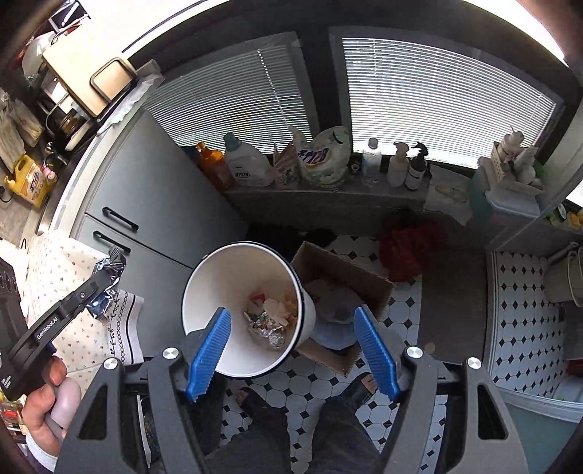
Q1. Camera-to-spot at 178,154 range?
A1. Approximately 60.4 cm

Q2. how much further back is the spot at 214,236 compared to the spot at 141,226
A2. Approximately 35.3 cm

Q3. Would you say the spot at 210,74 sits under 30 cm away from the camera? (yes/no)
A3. No

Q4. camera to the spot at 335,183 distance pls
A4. Approximately 73.1 cm

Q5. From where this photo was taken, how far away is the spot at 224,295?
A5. Approximately 50.4 cm

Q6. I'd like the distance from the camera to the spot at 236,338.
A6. Approximately 49.8 cm

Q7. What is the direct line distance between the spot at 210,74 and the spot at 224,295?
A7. Approximately 62.8 cm

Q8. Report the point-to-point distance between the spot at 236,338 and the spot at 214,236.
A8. Approximately 48.7 cm

